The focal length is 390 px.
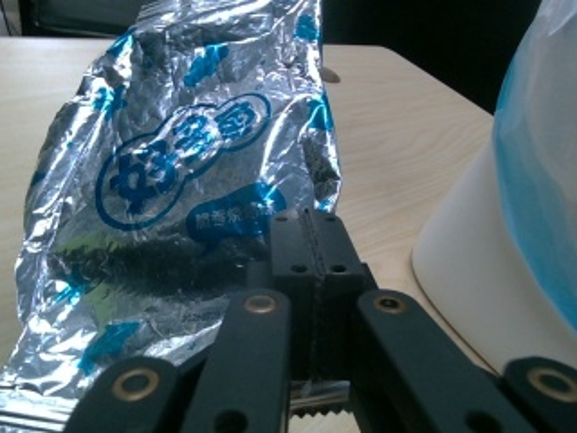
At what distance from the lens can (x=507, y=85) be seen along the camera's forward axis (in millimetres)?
204

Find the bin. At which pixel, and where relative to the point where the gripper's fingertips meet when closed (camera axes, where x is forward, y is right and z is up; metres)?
[568, 199], offset (0.065, 0.120, 0.015)

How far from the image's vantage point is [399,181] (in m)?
0.377

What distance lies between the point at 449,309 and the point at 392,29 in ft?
4.801

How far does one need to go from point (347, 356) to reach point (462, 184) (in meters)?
0.204

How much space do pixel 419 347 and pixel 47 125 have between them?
0.972ft

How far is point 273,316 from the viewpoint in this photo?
0.067m

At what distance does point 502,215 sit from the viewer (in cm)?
21.4

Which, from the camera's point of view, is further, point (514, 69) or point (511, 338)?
point (511, 338)

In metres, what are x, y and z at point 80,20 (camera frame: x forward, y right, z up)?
(0.941, -0.520, 0.489)

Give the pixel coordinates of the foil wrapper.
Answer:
(181, 208)

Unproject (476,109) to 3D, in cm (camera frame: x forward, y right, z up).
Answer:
(61.8, 28.9, 16.5)

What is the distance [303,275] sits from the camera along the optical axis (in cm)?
8.0

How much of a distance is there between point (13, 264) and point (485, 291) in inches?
10.17

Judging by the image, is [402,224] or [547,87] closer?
[547,87]

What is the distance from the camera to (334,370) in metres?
0.083

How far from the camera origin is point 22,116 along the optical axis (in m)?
0.267

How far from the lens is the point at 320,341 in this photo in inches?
3.22

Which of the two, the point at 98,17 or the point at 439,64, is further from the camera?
the point at 439,64
